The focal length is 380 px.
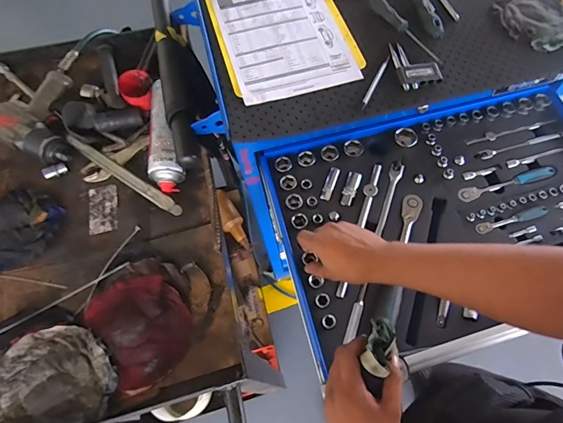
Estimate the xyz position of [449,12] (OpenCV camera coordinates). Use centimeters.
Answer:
(32.8, -38.7, 69.6)

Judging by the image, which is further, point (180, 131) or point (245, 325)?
point (245, 325)

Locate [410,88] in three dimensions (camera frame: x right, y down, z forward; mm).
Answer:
(220, -208, 614)

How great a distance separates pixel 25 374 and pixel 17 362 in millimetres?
23

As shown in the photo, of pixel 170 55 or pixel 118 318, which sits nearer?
pixel 118 318

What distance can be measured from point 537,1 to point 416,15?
0.820ft

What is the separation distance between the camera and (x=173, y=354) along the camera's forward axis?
0.612 m

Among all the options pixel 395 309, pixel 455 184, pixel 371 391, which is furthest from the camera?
pixel 455 184

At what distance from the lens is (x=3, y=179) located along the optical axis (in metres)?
0.778

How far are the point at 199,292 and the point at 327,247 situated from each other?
26.5cm

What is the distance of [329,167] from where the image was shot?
665 millimetres

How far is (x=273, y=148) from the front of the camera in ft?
2.208

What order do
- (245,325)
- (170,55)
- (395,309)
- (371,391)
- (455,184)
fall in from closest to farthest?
(371,391)
(395,309)
(455,184)
(170,55)
(245,325)

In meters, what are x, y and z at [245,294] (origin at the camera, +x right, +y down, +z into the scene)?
(-0.124, 0.300, 1.377)

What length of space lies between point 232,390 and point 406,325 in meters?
0.278

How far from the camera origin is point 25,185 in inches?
30.13

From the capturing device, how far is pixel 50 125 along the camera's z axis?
78.5 centimetres

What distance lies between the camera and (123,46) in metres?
0.905

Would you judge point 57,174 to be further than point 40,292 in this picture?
Yes

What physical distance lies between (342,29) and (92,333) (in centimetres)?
67.6

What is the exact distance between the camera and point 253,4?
0.726 m

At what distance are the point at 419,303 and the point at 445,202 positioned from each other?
0.185 m

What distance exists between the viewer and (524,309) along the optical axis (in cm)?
34.0
